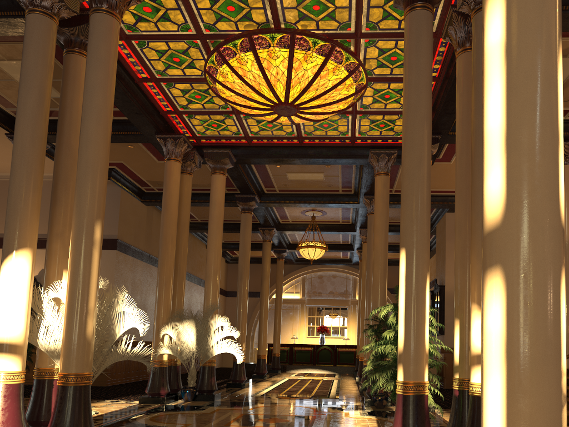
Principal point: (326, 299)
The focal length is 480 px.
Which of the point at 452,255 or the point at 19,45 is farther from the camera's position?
the point at 452,255

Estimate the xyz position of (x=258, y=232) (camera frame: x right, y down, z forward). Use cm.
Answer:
(-269, -276, 1991)

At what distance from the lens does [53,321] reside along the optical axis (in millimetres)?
6335

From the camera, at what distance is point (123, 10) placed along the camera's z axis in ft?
20.4

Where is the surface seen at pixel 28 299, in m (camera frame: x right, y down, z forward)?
(-3.54, 0.00, 5.82)

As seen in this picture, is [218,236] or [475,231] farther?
[218,236]

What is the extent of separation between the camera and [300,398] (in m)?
11.9

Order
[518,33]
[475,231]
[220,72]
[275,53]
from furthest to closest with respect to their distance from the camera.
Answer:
[220,72], [275,53], [475,231], [518,33]

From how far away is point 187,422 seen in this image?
788cm

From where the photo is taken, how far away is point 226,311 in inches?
1093

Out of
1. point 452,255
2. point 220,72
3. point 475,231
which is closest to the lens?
point 475,231

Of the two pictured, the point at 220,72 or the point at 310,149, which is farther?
the point at 310,149

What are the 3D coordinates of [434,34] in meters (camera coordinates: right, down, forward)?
(1.68, -4.13, 7.52)

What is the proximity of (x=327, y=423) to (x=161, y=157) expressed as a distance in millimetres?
8743

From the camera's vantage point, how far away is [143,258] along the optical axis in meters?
16.3

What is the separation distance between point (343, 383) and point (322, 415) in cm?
788

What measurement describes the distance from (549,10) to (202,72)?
7.87 metres

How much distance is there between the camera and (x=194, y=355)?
11.0m

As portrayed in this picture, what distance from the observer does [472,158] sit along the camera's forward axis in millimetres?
5743

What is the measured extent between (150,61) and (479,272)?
6871 mm

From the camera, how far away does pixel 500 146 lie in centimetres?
215

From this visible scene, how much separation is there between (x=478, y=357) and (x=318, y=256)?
1248 cm

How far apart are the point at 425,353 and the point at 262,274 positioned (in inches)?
552
